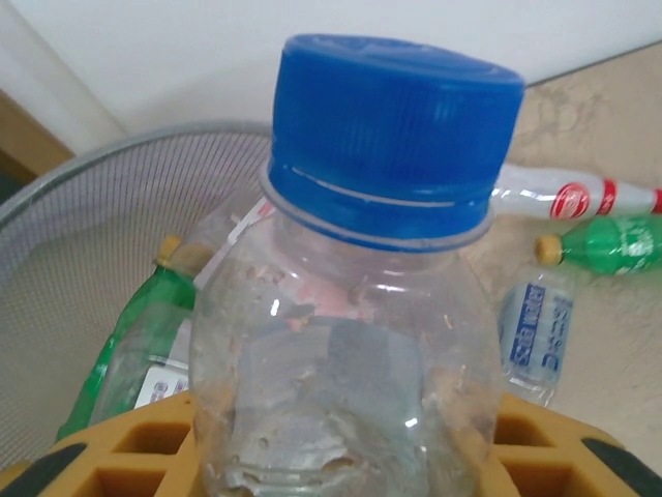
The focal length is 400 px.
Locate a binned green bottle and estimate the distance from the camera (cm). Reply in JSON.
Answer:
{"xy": [155, 294], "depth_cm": 23.2}

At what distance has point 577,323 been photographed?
40.9cm

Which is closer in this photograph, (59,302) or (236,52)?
(59,302)

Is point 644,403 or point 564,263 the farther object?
point 564,263

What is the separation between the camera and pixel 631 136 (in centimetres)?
48.8

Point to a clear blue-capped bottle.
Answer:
(351, 311)

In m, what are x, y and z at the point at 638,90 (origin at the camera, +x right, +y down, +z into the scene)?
(0.401, -0.199, 0.513)

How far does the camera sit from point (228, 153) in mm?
219

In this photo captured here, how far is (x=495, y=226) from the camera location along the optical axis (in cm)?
46.4

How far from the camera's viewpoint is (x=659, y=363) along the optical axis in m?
0.383

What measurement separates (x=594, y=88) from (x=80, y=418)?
64.9 centimetres

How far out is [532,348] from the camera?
35.2 cm

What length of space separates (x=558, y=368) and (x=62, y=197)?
0.392 metres

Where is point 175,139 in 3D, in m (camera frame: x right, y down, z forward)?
(-0.081, -0.057, 0.215)

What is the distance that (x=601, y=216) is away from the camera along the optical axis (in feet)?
1.316

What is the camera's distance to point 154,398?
0.168 m

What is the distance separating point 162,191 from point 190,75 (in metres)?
0.220

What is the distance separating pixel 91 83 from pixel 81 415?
0.315 metres

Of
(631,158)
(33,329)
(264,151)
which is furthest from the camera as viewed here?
(631,158)
